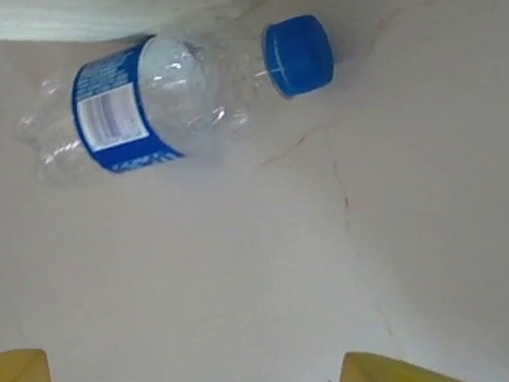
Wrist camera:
[request] Any idea how wide the blue-capped bottle seen at [169, 98] is? Give it in inches. Number only.
[reply] 2.1
